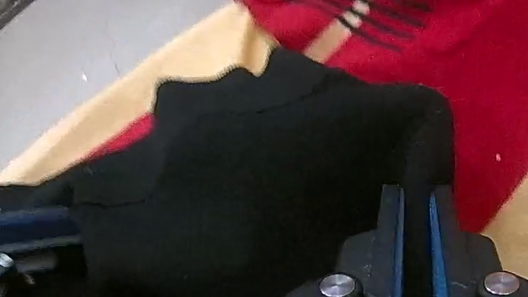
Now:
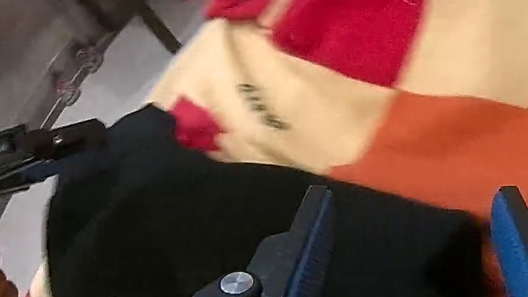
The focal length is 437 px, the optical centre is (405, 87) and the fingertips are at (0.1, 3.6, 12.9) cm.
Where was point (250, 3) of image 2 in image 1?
[289, 12]
